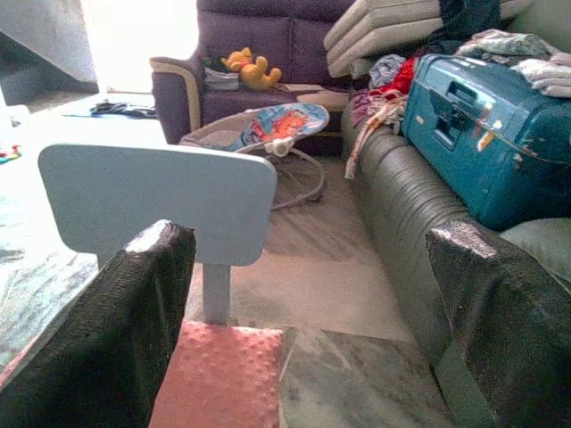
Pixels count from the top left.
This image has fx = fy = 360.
Q: How much distance separates the camera from the dark green sofa at [401, 215] in centimeters? Digits only.
A: 97.6
Q: What distance separates the point at [354, 154] from the camera in centimeters? Digits only.
A: 136.4
Q: Please identify which of the teal suitcase at [486, 134] and the point at [408, 341] is nearest the camera.
A: teal suitcase at [486, 134]
